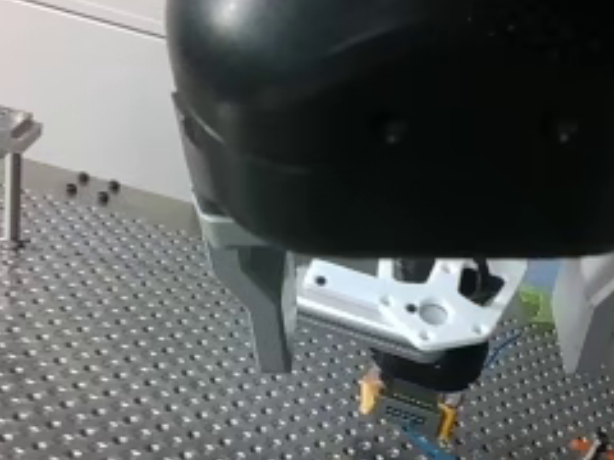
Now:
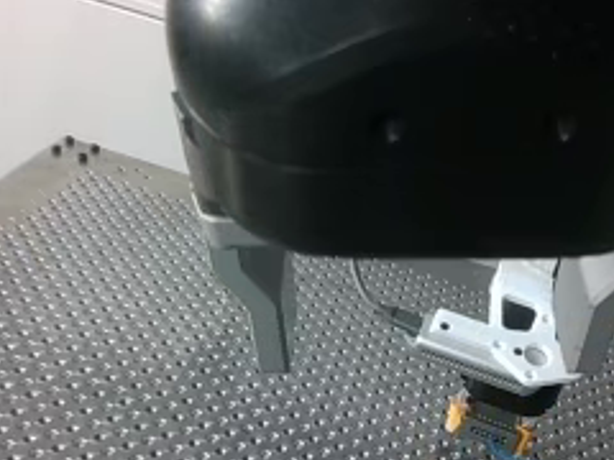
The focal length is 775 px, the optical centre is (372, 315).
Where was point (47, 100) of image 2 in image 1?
out of view
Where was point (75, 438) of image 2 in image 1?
out of view
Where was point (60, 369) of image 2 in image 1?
out of view
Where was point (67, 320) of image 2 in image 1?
out of view
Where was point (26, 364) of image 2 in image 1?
out of view
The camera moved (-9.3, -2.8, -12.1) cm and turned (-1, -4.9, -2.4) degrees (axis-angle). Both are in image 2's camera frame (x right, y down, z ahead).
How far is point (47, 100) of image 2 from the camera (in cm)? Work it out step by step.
Same point in image 1: out of view, so can't triangulate
Depth by eye ≈ 137.7 cm
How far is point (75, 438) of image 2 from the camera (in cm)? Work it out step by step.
Same point in image 1: out of view, so can't triangulate
Depth by eye ≈ 53.4 cm
